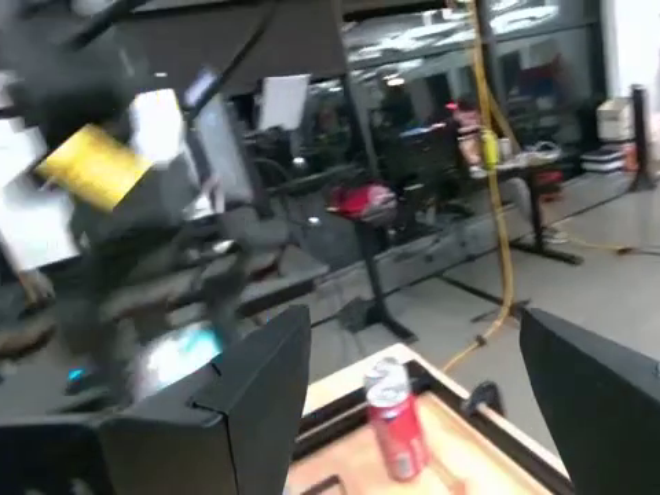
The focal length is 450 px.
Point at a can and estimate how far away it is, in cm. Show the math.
Position in the image: (393, 417)
Endpoints: (372, 426), (417, 414)
Span in the image = √((417 − 372)² + (426 − 414)²) = 47 px
True span ≈ 6.2 cm
Depth = focal length × true span / span in the image = 450 × 6.2 / 47 = 59.4 cm
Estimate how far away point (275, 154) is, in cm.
348.3
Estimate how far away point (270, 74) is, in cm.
346.0
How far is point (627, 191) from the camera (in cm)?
458.6
